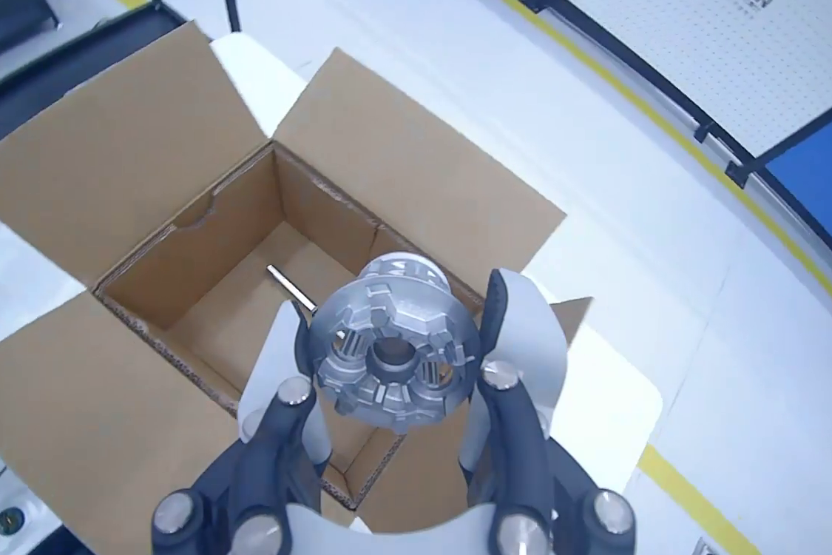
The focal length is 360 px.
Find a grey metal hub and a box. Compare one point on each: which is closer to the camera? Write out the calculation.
Grey metal hub: pixel (380, 351), depth ≈ 12.1 cm
Box: pixel (150, 183), depth ≈ 31.3 cm
Depths: 12.1 < 31.3
Answer: grey metal hub
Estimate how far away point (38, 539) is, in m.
0.550
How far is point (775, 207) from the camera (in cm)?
184.7
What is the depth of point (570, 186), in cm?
155.3
